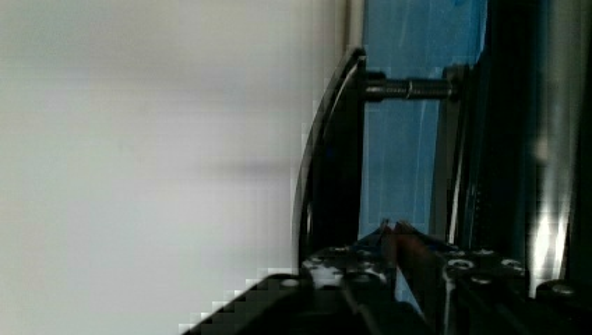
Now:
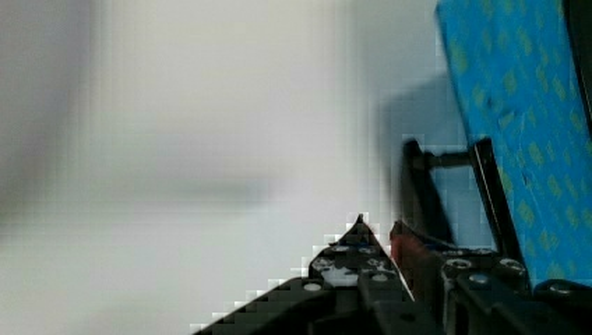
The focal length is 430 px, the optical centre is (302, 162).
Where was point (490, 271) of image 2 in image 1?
on the gripper
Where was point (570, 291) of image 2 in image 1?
on the gripper
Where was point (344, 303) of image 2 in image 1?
on the gripper
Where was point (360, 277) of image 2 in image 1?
on the gripper
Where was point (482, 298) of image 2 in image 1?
on the gripper
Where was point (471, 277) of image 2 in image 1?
on the gripper
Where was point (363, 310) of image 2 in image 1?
on the gripper
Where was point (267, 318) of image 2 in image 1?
on the gripper
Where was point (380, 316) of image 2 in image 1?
on the gripper
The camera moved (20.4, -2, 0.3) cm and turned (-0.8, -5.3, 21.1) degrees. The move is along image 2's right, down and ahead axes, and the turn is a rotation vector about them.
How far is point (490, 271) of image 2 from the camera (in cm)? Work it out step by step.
Same point in image 1: it moves with the camera, so can't triangulate
Depth ≈ 12.0 cm
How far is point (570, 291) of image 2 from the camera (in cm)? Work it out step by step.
Same point in image 1: it moves with the camera, so can't triangulate
Depth ≈ 10.8 cm
